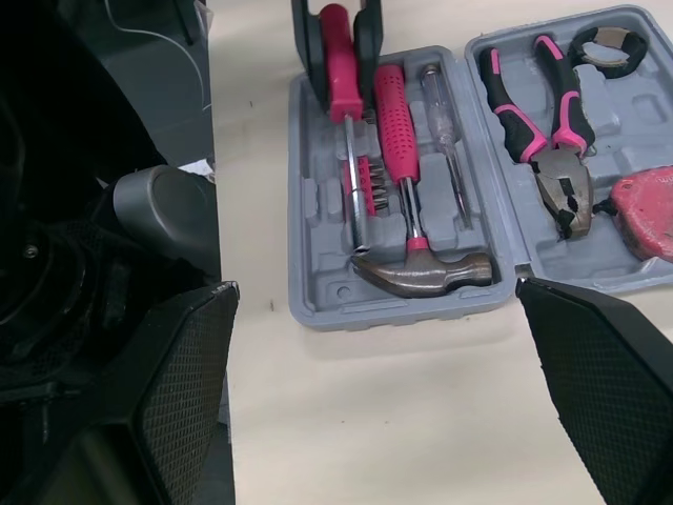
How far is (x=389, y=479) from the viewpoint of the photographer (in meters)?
0.200

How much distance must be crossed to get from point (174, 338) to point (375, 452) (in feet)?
0.552

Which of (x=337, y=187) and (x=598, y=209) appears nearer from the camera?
(x=598, y=209)

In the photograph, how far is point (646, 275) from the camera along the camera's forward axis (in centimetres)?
20.6

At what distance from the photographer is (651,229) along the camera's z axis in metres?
0.208

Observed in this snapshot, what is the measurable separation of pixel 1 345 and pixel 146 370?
259 mm

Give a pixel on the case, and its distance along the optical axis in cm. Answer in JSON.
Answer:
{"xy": [322, 284], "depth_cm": 24.7}

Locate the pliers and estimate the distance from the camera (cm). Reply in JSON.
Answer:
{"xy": [569, 118], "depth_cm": 24.1}

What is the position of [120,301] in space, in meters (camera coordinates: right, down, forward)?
(-0.158, 0.034, 0.297)

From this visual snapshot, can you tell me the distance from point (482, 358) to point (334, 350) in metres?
0.080

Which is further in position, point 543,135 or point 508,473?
point 543,135

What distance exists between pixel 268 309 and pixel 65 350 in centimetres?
13.9

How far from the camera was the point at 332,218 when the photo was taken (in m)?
0.261

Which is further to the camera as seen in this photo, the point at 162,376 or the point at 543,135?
the point at 543,135

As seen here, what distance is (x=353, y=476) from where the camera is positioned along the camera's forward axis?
0.203 meters

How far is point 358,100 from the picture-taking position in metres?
0.252

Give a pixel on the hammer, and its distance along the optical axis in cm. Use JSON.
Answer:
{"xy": [422, 270], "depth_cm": 23.1}

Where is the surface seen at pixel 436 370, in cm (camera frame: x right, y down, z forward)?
(5.2, 6.2, 21.9)

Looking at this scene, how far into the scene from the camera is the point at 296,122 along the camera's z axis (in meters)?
0.296

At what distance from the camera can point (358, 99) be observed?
0.252 m
